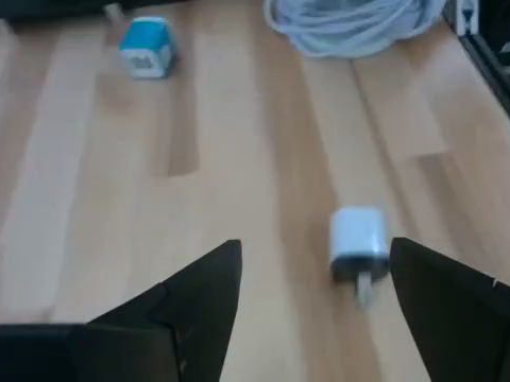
A vertical partition drawn in the image halfway between the cyan cube at (146,48) and the white charger-like cube at (357,238) splits the picture in two. Which part holds the cyan cube at (146,48): left or right?
left
Suppose the cyan cube at (146,48) leans over sideways onto the white charger-like cube at (357,238). Which side of the cyan cube at (146,48) should be propped, right or left, camera's view?
right
In a depth image where larger numbers mean farther from the camera, which would have the smaller value, the cyan cube at (146,48) or the white charger-like cube at (357,238)?
the white charger-like cube
